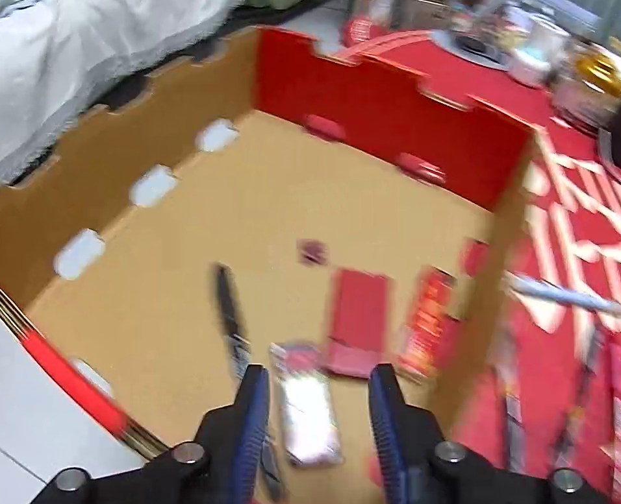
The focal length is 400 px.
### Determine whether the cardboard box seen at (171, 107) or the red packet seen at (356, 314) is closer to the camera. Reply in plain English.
Comparing the cardboard box seen at (171, 107) with the red packet seen at (356, 314), the nearer to the camera is the red packet.

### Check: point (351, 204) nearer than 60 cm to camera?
Yes

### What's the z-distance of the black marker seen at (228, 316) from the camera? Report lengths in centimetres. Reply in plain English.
The distance between the lens and the black marker seen at (228, 316) is 22.7 cm.

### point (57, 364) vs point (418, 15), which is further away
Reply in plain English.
Ranking point (57, 364) and point (418, 15) by depth, the farther comes out as point (418, 15).

